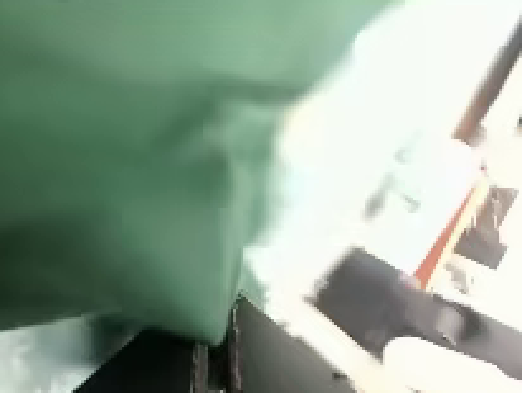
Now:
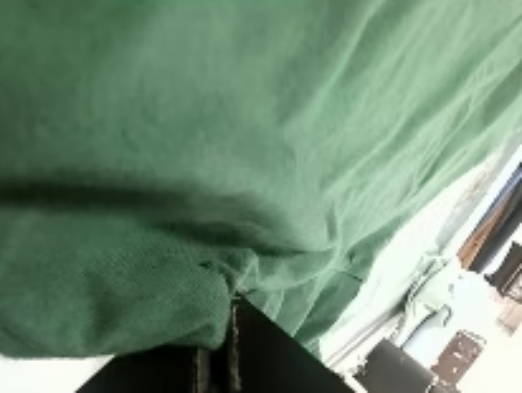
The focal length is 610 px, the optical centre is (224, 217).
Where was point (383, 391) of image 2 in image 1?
[347, 308]
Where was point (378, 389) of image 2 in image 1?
[342, 306]
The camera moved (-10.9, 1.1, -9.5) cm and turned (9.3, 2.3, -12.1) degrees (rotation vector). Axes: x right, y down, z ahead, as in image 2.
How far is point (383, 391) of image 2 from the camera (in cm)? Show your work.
Match in image 1: (347, 308)
Lens distortion: small
Corrected for the turn = (347, 308) rotated by (-9.3, -2.3, 12.1) degrees = (293, 433)
Shift in x = 293 - 383 = -90 px
Pixels from centre = 293 - 224 = 69 px
Depth = (focal length · move right - pixels from centre · move ahead) / shift = (610 · (-10.9) - 69 · (-9.5)) / (-90) = (-6649 - (-655.5)) / (-90) = -5993.5 / (-90) = 66.6 cm
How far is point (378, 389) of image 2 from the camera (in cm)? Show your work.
Match in image 1: (342, 306)
Lens distortion: small
Corrected for the turn = (342, 306) rotated by (-9.3, -2.3, 12.1) degrees = (289, 430)
Shift in x = 289 - 378 = -89 px
Pixels from centre = 289 - 224 = 65 px
Depth = (focal length · move right - pixels from centre · move ahead) / shift = (610 · (-10.9) - 65 · (-9.5)) / (-89) = (-6649 - (-617.5)) / (-89) = -6031.5 / (-89) = 67.8 cm
